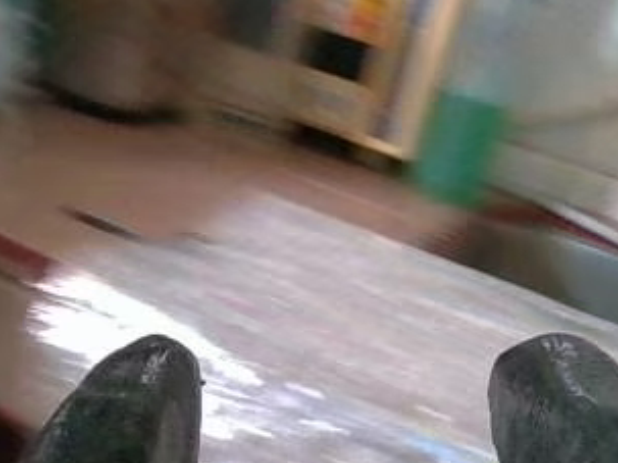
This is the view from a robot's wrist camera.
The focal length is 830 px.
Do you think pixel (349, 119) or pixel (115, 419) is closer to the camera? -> Pixel (115, 419)
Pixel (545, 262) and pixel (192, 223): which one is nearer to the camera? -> Pixel (192, 223)
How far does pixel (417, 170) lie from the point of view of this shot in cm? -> ~66.7cm
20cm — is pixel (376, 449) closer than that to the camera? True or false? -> False
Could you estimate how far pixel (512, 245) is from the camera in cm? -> ~71.7cm
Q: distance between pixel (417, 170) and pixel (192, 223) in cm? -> ~27.1cm
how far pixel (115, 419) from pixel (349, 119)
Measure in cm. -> ~62.1cm
